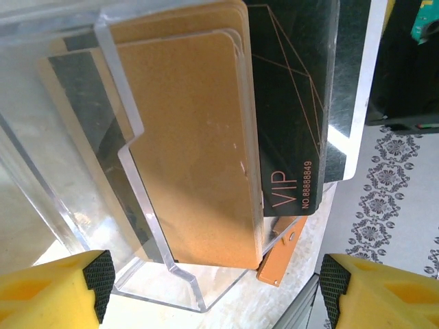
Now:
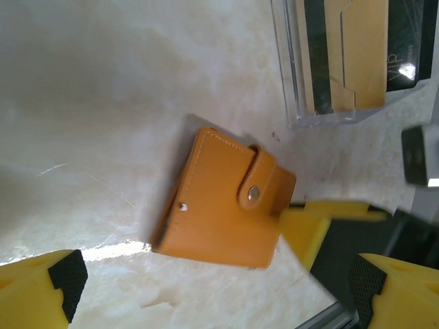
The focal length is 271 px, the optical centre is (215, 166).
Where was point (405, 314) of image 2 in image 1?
on the gripper
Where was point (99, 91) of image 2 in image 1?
out of view
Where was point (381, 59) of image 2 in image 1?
[245, 215]
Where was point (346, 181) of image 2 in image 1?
hidden
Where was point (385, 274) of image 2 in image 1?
on the gripper
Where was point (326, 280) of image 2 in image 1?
moved
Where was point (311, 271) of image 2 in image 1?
moved
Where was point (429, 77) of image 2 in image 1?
[340, 179]
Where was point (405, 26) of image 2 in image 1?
[298, 133]
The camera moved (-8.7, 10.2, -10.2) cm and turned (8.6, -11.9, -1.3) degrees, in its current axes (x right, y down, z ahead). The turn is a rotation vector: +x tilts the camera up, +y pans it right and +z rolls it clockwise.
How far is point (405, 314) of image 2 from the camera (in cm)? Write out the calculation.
Match in image 1: it moves with the camera, so can't triangulate
Depth by eye ≈ 6.8 cm
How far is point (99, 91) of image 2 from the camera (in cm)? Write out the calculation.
Match in image 1: out of view, so can't triangulate
Depth by eye ≈ 12.0 cm
